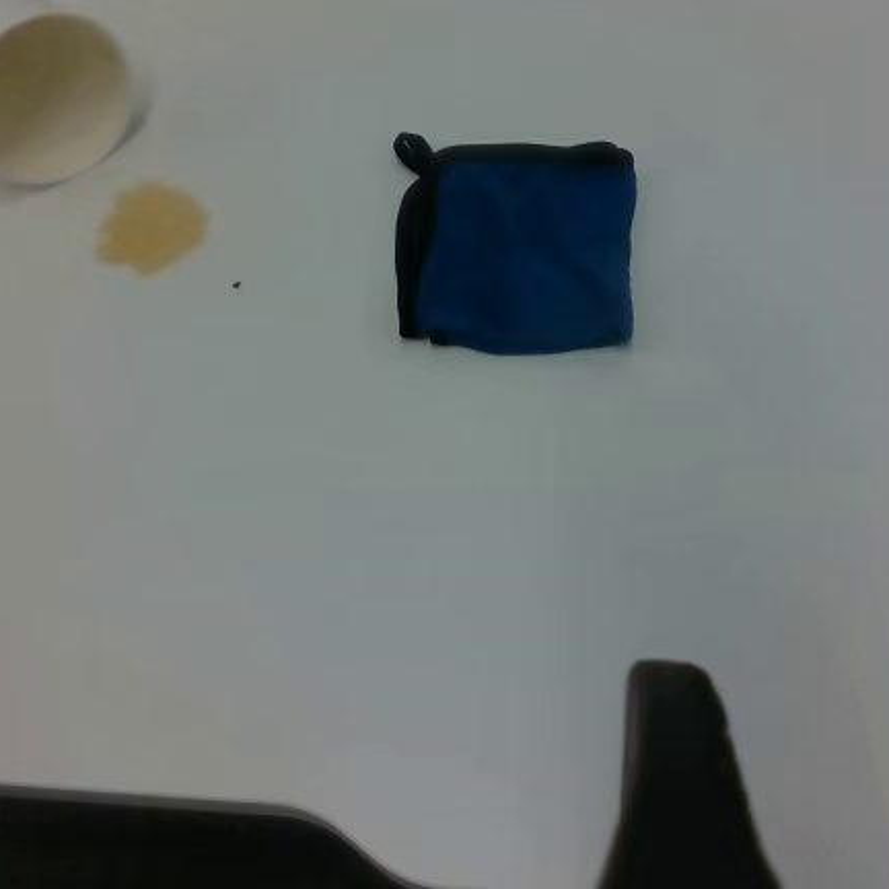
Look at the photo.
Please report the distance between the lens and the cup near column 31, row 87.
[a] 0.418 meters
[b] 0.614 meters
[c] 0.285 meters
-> b
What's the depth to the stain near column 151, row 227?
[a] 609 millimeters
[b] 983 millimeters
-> a
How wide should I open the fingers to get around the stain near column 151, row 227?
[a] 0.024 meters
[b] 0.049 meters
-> b
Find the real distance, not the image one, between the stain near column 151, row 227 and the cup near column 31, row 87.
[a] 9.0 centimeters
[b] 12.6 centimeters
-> a
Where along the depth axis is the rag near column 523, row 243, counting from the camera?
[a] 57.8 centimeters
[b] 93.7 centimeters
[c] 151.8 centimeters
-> a
